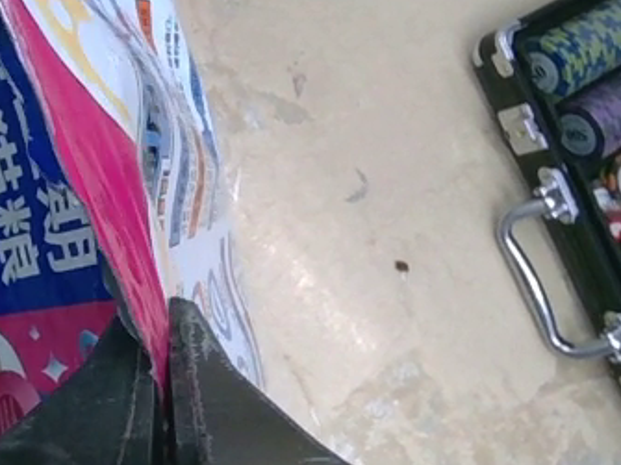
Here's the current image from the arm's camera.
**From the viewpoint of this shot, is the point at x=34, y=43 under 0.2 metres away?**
yep

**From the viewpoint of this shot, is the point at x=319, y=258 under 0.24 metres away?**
nope

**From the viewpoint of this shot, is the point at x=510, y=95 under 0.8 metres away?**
yep

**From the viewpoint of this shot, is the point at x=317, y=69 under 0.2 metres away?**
nope

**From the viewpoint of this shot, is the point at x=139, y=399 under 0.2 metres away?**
yep

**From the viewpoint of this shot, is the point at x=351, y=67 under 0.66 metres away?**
yep

